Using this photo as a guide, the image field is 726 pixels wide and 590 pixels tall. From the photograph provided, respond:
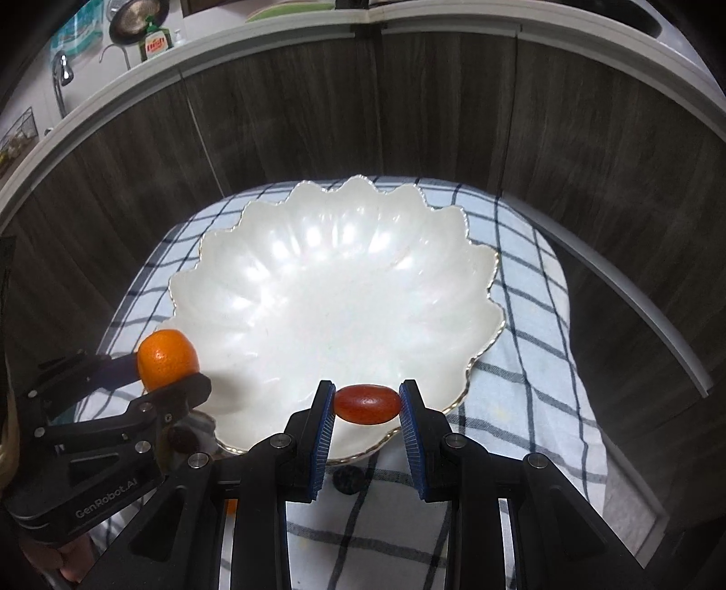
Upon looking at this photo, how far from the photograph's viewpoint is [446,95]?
0.41 metres

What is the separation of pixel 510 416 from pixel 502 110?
474 millimetres

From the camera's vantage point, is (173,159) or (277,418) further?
(173,159)

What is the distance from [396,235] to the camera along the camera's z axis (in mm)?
279

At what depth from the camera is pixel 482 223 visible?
31.6 cm

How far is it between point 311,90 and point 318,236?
451 mm

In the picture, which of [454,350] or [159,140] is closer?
[454,350]

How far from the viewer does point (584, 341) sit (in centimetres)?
43.9

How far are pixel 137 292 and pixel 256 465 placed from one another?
401 millimetres

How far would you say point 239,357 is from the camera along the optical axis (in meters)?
0.23

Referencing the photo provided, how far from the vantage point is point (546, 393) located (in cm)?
18.4

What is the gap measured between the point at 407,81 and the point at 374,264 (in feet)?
1.65

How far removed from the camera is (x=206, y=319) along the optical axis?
0.23m

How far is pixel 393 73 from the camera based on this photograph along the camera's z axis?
468mm

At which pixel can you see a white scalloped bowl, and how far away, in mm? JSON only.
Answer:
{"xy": [336, 291], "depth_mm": 274}

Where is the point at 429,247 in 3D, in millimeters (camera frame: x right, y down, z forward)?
(60, -63, 256)

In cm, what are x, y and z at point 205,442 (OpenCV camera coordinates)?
(-13.8, 11.0, 19.1)

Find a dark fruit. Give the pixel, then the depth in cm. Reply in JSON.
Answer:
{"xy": [348, 479], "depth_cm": 16.1}

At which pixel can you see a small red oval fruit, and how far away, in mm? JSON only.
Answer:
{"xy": [368, 404], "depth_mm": 111}

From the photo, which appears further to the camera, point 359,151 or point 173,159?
point 359,151
